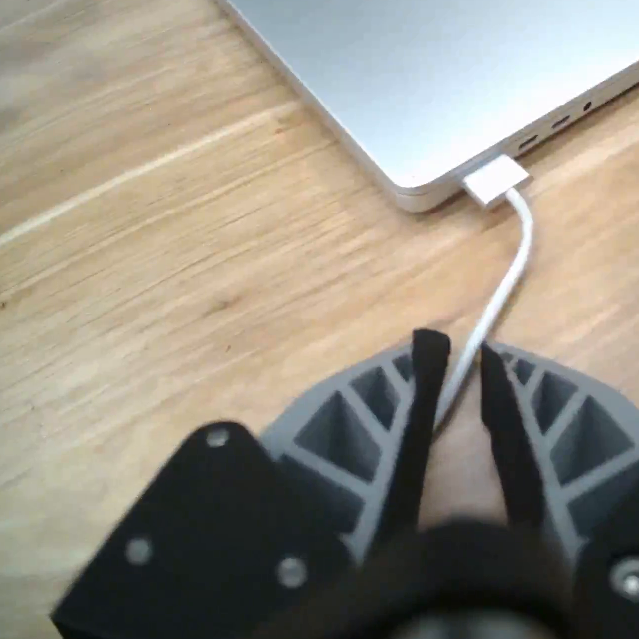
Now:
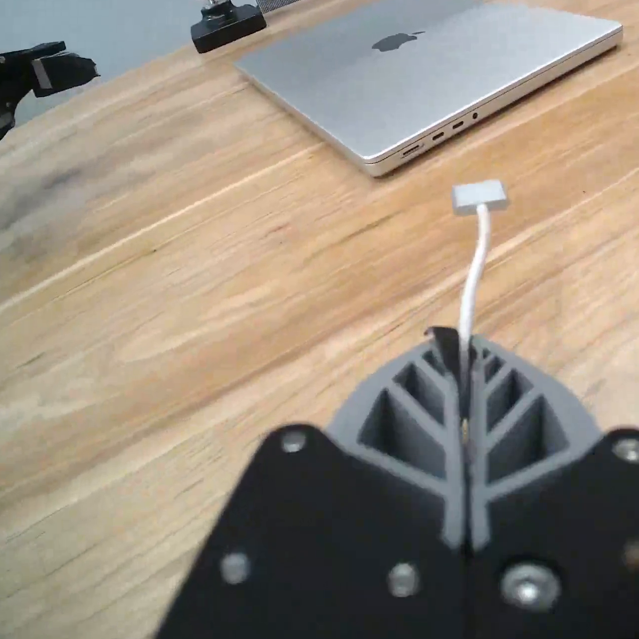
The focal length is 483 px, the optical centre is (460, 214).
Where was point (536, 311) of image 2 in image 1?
out of view
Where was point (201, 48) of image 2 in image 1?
out of view
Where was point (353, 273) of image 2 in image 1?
hidden
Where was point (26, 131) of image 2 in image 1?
out of view
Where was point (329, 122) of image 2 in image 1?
[318, 72]
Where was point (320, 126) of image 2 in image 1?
[301, 79]
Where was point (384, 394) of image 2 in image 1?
on the gripper
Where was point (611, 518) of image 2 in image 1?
on the gripper
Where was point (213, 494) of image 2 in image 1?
out of view
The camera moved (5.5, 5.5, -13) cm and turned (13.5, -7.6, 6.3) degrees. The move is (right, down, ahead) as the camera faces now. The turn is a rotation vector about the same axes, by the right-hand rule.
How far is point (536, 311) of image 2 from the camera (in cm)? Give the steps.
In image 1: out of view, so can't triangulate
Depth: about 18.4 cm
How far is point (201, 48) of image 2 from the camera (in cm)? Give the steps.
In image 1: out of view, so can't triangulate
Depth: about 61.0 cm
